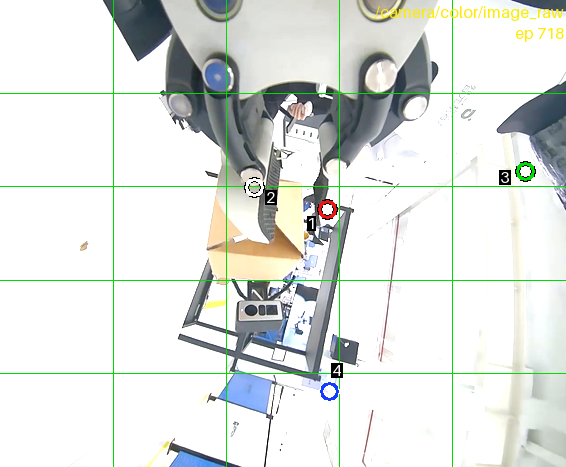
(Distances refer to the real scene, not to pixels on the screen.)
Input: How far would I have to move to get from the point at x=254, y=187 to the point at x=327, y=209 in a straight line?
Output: 1.6 inches
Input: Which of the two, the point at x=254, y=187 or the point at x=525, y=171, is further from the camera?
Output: the point at x=525, y=171
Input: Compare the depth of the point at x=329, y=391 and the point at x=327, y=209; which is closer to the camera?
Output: the point at x=327, y=209
